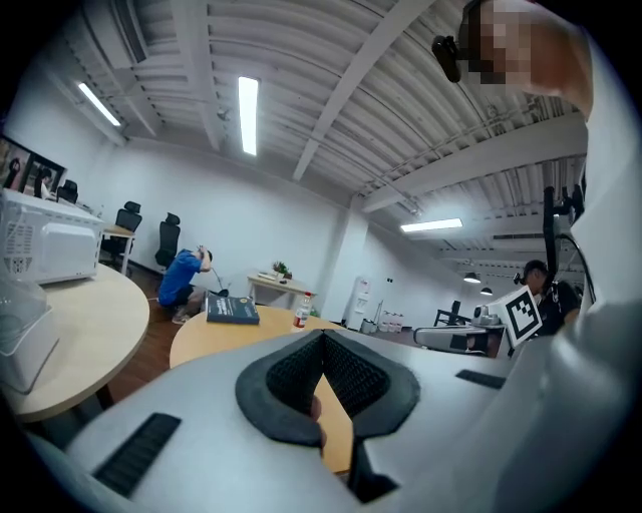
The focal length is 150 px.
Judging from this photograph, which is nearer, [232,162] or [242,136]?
[242,136]

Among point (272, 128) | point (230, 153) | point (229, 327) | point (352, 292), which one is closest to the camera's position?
point (229, 327)

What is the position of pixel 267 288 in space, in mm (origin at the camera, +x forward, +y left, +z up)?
(2799, 1075, -598)

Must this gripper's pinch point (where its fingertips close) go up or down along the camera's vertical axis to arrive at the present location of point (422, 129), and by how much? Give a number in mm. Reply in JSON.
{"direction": "up", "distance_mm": 1585}

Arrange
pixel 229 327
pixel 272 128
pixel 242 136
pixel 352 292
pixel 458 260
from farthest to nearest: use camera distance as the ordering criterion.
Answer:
pixel 458 260
pixel 352 292
pixel 272 128
pixel 242 136
pixel 229 327

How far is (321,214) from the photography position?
10.356ft

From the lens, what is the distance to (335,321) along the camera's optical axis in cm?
311.6

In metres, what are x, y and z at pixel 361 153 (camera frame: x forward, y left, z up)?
(2.055, -0.602, 1.619)

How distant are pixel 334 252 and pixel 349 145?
2.057 metres

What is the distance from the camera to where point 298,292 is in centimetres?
206.3

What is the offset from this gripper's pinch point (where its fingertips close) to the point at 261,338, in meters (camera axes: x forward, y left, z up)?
(0.476, 0.275, -0.299)

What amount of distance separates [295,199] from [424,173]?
233.4 cm

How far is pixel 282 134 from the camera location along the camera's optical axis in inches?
80.41

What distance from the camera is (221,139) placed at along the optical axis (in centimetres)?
209.6

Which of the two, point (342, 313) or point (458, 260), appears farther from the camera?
point (458, 260)

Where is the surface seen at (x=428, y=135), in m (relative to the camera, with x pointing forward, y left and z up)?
(1.334, -1.304, 1.503)

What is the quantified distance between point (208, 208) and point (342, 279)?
297.5cm

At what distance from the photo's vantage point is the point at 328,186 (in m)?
3.131

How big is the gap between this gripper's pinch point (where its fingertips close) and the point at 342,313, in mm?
3313

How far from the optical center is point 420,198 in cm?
258.6

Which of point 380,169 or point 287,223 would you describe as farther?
point 287,223

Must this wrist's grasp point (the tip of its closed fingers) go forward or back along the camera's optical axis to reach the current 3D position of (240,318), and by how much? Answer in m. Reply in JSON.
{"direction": "forward", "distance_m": 0.527}

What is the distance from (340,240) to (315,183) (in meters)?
1.336

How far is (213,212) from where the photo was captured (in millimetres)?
2383

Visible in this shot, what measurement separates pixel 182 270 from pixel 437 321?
464.9 cm

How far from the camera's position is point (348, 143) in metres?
1.932

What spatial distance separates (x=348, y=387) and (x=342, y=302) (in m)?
3.246
